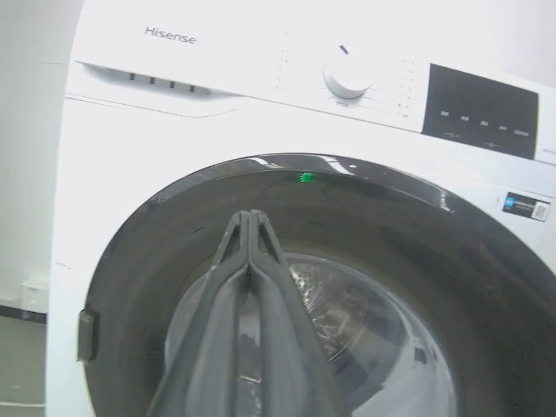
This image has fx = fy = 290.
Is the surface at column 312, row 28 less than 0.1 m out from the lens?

No

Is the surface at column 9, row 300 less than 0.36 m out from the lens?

No

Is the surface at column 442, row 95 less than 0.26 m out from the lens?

No

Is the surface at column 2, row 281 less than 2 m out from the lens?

Yes

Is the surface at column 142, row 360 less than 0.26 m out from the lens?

No

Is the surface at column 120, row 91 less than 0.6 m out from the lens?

Yes

